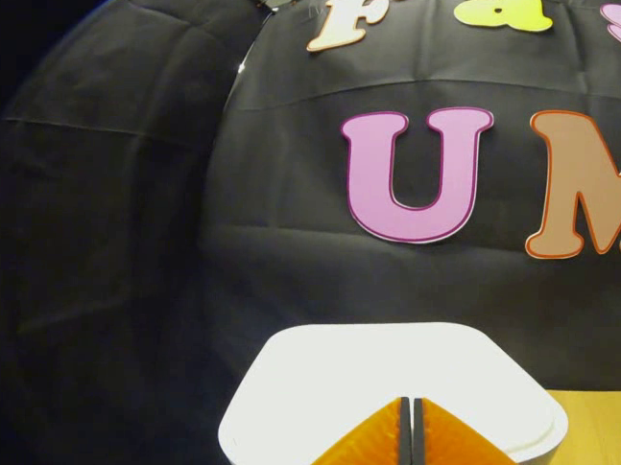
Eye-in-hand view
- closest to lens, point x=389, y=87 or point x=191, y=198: Point x=389, y=87.
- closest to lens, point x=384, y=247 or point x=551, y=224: Point x=551, y=224.
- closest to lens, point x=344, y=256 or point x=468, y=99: Point x=468, y=99.
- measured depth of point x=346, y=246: 25 inches.
